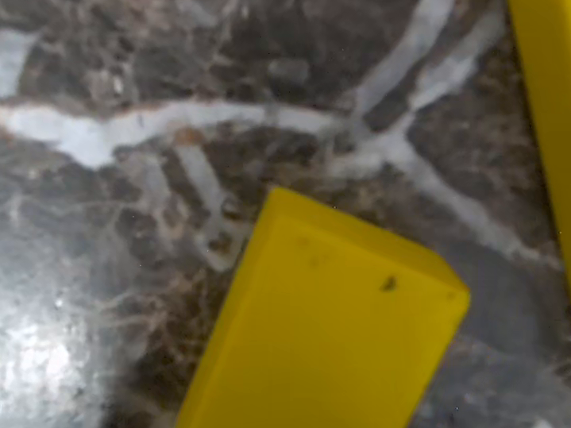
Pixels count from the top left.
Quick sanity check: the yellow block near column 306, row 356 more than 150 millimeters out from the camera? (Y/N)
N.
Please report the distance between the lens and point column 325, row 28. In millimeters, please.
79
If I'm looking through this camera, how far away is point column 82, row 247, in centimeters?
8.5
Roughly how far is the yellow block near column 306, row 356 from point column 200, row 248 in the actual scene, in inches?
0.9
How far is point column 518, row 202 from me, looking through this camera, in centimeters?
9.2
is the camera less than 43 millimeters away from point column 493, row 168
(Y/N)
N.
